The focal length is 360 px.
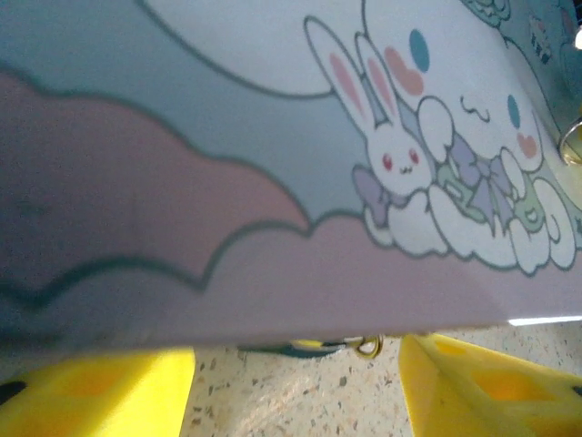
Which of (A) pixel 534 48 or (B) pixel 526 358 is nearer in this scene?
(A) pixel 534 48

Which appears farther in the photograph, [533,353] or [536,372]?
[533,353]

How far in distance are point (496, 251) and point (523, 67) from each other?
55mm

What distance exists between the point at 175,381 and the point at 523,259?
7.8 cm

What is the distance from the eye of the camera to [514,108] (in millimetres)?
79

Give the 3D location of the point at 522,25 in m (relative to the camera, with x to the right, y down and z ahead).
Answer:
(0.061, -0.050, 0.092)

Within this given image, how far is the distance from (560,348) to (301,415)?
0.711 feet

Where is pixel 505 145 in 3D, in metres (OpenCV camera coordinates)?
(0.044, -0.015, 0.072)

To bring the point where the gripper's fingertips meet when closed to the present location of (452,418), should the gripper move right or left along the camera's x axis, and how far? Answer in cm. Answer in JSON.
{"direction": "right", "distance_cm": 2.9}

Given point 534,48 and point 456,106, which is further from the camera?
point 534,48

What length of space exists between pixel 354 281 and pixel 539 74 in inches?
3.56

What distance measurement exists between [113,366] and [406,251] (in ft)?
0.204

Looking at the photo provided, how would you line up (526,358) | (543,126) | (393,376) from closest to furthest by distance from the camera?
1. (543,126)
2. (393,376)
3. (526,358)

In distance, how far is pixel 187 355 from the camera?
89mm

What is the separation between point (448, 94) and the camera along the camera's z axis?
0.206 ft

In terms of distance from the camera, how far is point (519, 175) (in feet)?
0.242

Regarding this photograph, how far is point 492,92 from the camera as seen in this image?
7.4 centimetres

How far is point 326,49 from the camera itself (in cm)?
4.6

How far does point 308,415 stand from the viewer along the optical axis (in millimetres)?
118

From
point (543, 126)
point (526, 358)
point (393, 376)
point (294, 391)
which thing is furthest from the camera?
point (526, 358)

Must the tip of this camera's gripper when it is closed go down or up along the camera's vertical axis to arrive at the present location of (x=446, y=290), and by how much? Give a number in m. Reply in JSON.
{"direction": "up", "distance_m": 0.024}

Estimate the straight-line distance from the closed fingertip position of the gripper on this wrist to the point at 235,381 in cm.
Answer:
2.7

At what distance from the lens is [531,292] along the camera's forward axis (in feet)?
0.217

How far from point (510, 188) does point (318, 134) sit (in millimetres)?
49

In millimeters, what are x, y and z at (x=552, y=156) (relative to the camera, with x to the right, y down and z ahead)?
(65, -15, 87)

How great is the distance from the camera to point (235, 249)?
3.4 cm

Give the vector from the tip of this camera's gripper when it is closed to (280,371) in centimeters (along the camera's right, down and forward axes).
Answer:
(-0.5, 1.6, 2.3)
